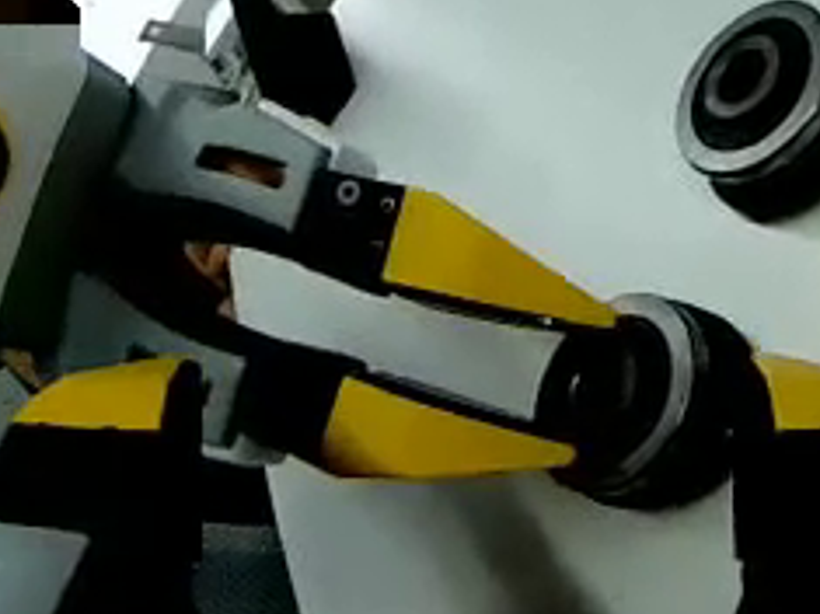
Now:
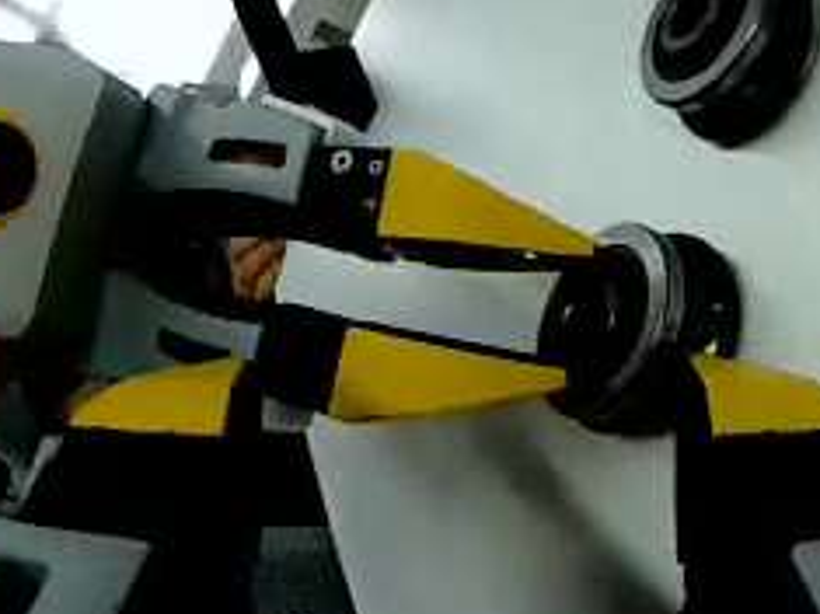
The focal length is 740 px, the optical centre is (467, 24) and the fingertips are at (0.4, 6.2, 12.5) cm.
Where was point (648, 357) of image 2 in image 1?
[667, 441]
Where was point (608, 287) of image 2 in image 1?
[628, 362]
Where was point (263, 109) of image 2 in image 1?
[262, 118]
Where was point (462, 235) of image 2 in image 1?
[477, 292]
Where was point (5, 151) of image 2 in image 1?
out of view
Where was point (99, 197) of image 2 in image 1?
[73, 192]
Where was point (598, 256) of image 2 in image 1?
[618, 327]
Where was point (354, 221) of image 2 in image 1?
[356, 258]
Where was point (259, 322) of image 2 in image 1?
[243, 355]
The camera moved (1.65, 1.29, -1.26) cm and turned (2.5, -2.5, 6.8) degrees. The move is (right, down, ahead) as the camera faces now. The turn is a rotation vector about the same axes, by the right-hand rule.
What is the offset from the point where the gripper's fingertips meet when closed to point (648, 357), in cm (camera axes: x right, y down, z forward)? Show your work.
Same point in image 1: (667, 441)
Lens distortion: too large to triangulate
Depth by eye ≈ 11.6 cm
Right of the camera ≈ 3.1 cm
Down from the camera ≈ 5.8 cm
From the fingertips = (right, down, depth) - fingertips = (3.1, 5.8, 11.6) - (0.4, 6.2, 12.5) = (2.7, -0.4, -0.9) cm
Would closing now pinch that exact spot? maybe
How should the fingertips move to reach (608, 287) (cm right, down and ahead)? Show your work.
Same point in image 1: (628, 362)
Lens distortion: too large to triangulate
Depth by eye ≈ 13.1 cm
Right of the camera ≈ 2.6 cm
Down from the camera ≈ 5.0 cm
From the fingertips = (right, down, depth) - fingertips = (2.6, 5.0, 13.1) - (0.4, 6.2, 12.5) = (2.2, -1.2, 0.6) cm
Would closing now pinch that exact spot? maybe
